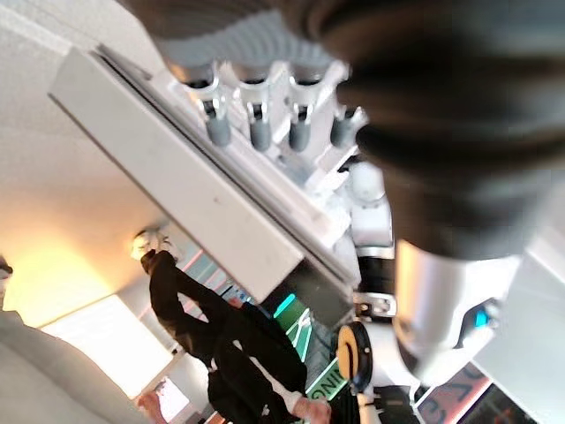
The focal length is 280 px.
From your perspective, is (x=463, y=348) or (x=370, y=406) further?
(x=370, y=406)

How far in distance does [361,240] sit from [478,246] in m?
0.292

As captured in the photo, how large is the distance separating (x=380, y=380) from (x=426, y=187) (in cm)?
32.1

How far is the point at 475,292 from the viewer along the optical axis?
0.081 metres

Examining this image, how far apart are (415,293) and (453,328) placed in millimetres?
21

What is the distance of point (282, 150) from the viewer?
0.791 ft

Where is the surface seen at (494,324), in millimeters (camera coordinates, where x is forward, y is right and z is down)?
(126, 93, 44)

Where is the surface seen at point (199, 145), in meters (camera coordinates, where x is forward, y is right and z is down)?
(0.209, -0.067, -0.062)

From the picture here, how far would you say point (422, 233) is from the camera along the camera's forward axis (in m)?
0.075

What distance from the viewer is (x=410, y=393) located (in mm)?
319

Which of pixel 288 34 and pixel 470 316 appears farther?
pixel 470 316

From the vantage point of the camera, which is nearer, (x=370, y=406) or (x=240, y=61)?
(x=240, y=61)

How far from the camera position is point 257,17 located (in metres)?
0.066

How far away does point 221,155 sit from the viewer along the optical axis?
0.209 m

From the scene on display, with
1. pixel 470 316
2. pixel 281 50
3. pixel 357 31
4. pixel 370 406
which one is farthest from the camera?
pixel 370 406

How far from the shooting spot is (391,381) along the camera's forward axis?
31.7 cm

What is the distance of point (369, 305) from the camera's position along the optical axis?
1.128 ft

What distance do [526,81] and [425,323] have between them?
80mm

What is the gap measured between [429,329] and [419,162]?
0.069 m

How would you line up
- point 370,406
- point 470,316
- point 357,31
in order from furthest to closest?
point 370,406 → point 470,316 → point 357,31

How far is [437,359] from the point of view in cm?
11.4

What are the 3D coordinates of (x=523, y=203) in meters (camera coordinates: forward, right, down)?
(0.061, 0.051, -0.005)
